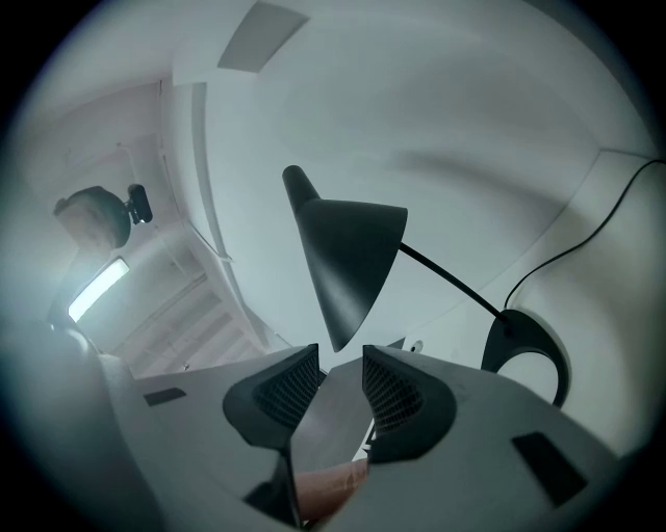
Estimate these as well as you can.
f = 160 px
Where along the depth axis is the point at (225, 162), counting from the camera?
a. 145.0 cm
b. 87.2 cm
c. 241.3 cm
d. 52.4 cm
d
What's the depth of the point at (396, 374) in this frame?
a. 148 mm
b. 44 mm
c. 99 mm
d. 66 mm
d
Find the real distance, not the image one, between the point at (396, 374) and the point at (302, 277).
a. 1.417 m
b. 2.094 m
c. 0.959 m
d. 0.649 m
d
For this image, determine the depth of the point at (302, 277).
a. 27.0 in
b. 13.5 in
a
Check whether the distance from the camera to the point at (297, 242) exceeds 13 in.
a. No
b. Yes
b
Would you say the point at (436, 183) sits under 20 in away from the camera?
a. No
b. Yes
b
